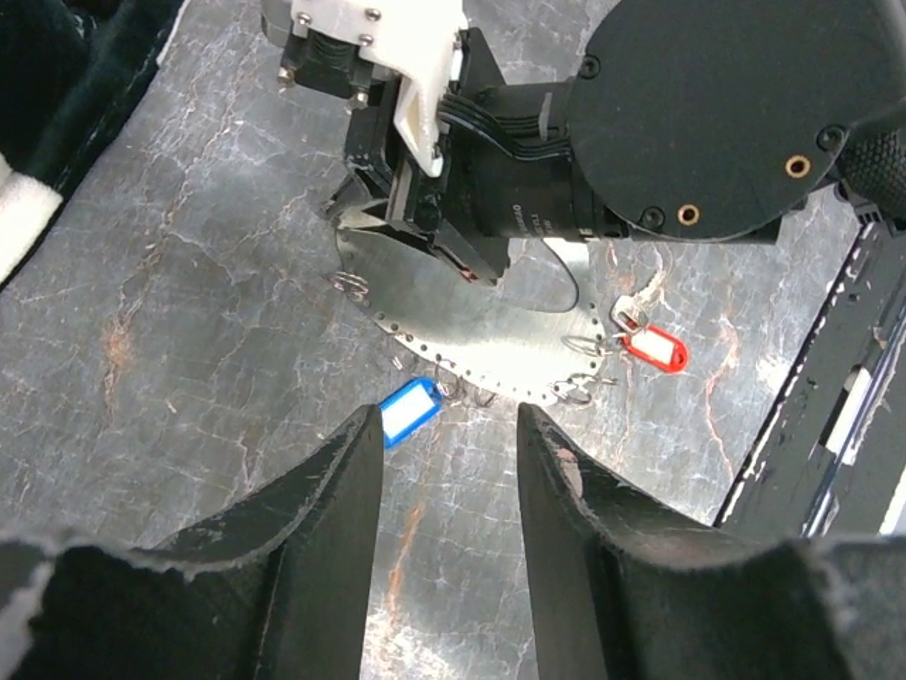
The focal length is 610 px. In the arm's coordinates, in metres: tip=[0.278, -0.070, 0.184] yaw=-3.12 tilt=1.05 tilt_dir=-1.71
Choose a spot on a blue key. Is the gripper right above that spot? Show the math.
Blue key: pixel (409, 411)
Spot straight below the gripper: (357, 427)
Offset right in the image: about 0.026 m
Offset up in the image: about 0.008 m
Image right, in the arm's axes = (cos(yaw), sin(yaw)) = (cos(-3.12), sin(-3.12)) = (-1.000, -0.022)
Image up, in the arm's axes = (-sin(yaw), cos(yaw)) = (0.022, -1.000)
Move = offset right * image right + offset up * image up = 0.026 * (-1.000, -0.022) + 0.008 * (0.022, -1.000) = (-0.026, -0.009) m
Target = tip + move = (0.278, -0.070) + (-0.026, -0.009) = (0.252, -0.079) m
Distance to move = sqrt((-0.026)^2 + (-0.009)^2) = 0.028 m
Lined up (within 0.02 m)? 0.028 >= 0.02, so no
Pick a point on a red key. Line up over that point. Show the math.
Red key: pixel (656, 349)
Spot straight below the gripper: (357, 427)
Offset right in the image: about 0.185 m
Offset up in the image: about 0.048 m
Image right, in the arm's axes = (cos(yaw), sin(yaw)) = (cos(-3.12), sin(-3.12)) = (-1.000, -0.022)
Image up, in the arm's axes = (-sin(yaw), cos(yaw)) = (0.022, -1.000)
Move = offset right * image right + offset up * image up = 0.185 * (-1.000, -0.022) + 0.048 * (0.022, -1.000) = (-0.184, -0.052) m
Target = tip + move = (0.278, -0.070) + (-0.184, -0.052) = (0.094, -0.122) m
Distance to move = sqrt((-0.184)^2 + (-0.052)^2) = 0.191 m
Lined up to begin with (within 0.02 m)? 0.191 >= 0.02, so no
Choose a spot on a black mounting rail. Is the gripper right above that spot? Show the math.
Black mounting rail: pixel (837, 404)
Spot straight below the gripper: (357, 427)
Offset right in the image: about 0.334 m
Offset up in the image: about 0.016 m
Image right, in the arm's axes = (cos(yaw), sin(yaw)) = (cos(-3.12), sin(-3.12)) = (-1.000, -0.022)
Image up, in the arm's axes = (-sin(yaw), cos(yaw)) = (0.022, -1.000)
Move = offset right * image right + offset up * image up = 0.334 * (-1.000, -0.022) + 0.016 * (0.022, -1.000) = (-0.334, -0.023) m
Target = tip + move = (0.278, -0.070) + (-0.334, -0.023) = (-0.056, -0.093) m
Distance to move = sqrt((-0.334)^2 + (-0.023)^2) = 0.335 m
Lined up (within 0.02 m)? 0.335 >= 0.02, so no
